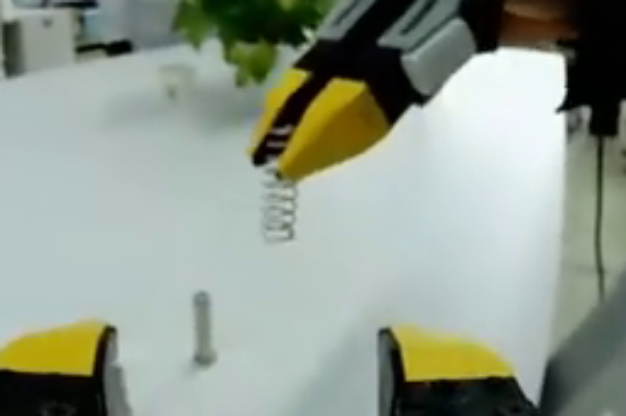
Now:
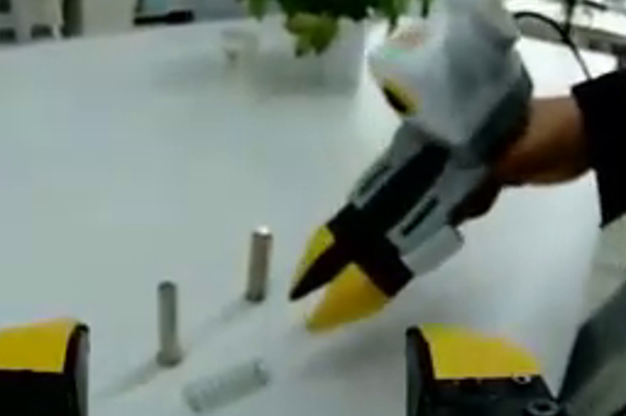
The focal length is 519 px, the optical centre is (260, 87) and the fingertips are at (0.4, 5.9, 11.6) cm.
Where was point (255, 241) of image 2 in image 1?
[200, 299]
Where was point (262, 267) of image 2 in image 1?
[209, 327]
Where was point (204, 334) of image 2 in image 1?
[157, 405]
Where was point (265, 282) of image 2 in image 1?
[213, 342]
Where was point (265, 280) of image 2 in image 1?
[213, 339]
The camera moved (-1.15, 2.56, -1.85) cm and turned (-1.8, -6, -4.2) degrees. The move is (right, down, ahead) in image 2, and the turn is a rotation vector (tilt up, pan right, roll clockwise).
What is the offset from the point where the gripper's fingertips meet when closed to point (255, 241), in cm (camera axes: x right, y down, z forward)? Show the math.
In image 1: (200, 299)
Lens distortion: too large to triangulate
Depth by eye ≈ 34.5 cm
Right of the camera ≈ -0.4 cm
Down from the camera ≈ 10.6 cm
From the fingertips = (right, down, depth) - fingertips = (-0.4, 10.6, 34.5) - (0.4, 5.9, 11.6) = (-0.8, 4.7, 22.9) cm
Between the fingers? no
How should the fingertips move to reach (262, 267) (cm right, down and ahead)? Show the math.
In image 1: (209, 327)
Lens distortion: too large to triangulate
Depth by eye ≈ 35.1 cm
Right of the camera ≈ 0.1 cm
Down from the camera ≈ 12.8 cm
From the fingertips = (right, down, depth) - fingertips = (0.1, 12.8, 35.1) - (0.4, 5.9, 11.6) = (-0.3, 6.9, 23.5) cm
Between the fingers? no
